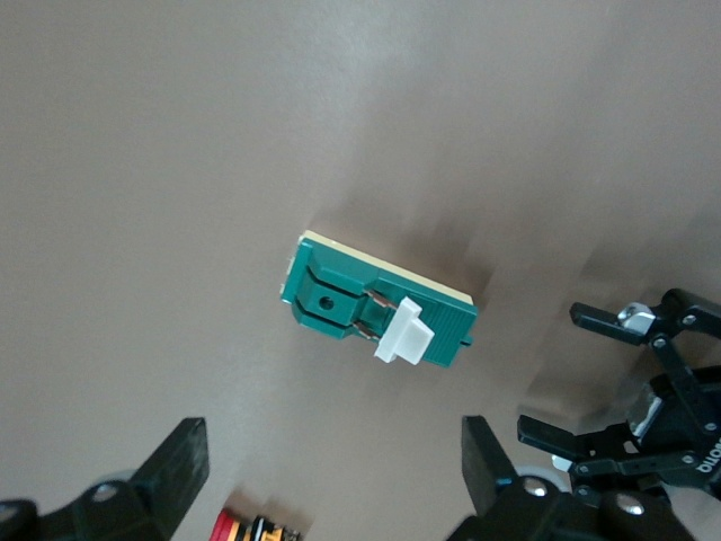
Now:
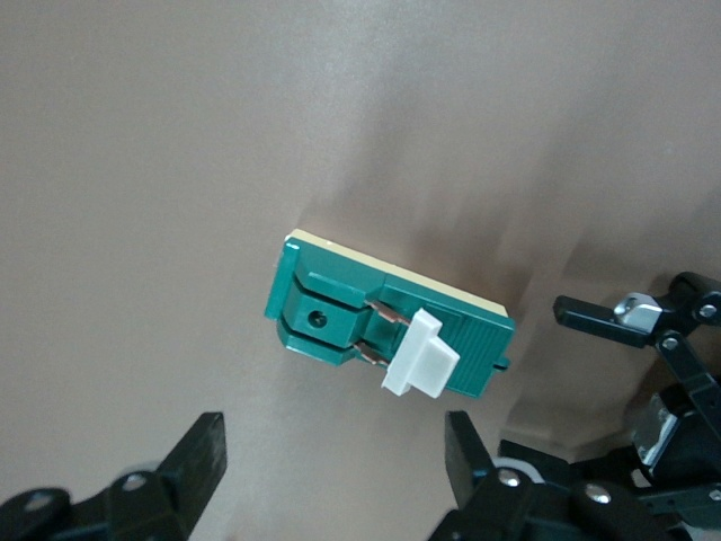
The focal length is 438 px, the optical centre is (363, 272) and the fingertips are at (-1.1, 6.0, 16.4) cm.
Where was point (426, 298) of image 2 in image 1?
[410, 288]
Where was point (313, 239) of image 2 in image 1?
[322, 239]
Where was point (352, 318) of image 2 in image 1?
[353, 303]
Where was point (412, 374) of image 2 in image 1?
[397, 347]
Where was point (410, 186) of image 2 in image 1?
[400, 199]
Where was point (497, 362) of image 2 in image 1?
[463, 339]
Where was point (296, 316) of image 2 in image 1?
[309, 300]
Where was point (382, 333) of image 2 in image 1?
[375, 314]
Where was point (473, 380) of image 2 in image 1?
[445, 353]
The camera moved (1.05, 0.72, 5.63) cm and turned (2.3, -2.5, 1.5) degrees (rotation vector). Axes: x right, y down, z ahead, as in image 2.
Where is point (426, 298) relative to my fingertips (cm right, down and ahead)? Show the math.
Same point in image 1: (410, 288)
Lens distortion: small
With the camera's turn undone = (410, 288) rotated by (-2.3, 2.5, -1.5) degrees = (430, 304)
Parallax in y = 304 - 298 = 6 px, too small to triangulate
Depth by eye ≈ 20.1 cm
Right of the camera = (x - centre x) × depth / focal length = (426 - 363) × 20.1 / 438 = 2.9 cm
Down from the camera = (y - centre y) × depth / focal length = (298 - 272) × 20.1 / 438 = 1.2 cm
From the fingertips = (right, down, depth) - fingertips = (2.9, 1.2, 20.1) - (-1.1, 6.0, 16.4) = (4.0, -4.8, 3.7) cm
Between the fingers? no
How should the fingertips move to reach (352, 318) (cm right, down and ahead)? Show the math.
Same point in image 1: (353, 303)
Lens distortion: small
With the camera's turn undone = (353, 303) rotated by (-2.3, 2.5, -1.5) degrees = (373, 321)
Parallax in x = 373 - 352 = 21 px
Pixels from centre = 373 - 363 = 10 px
Depth = (focal length × move right - pixels from centre × move ahead) / parallax = (438 × 1.05 - 10 × 5.63) / 21 = (459.9 - 56.3) / 21 = 403.6 / 21 = 19.2 cm
Right of the camera = (x - centre x) × depth / focal length = (352 - 363) × 19.2 / 438 = -0.5 cm
Down from the camera = (y - centre y) × depth / focal length = (318 - 272) × 19.2 / 438 = 2.0 cm
From the fingertips = (right, down, depth) - fingertips = (-0.5, 2.0, 19.2) - (-1.1, 6.0, 16.4) = (0.6, -4.0, 2.8) cm
Between the fingers? no
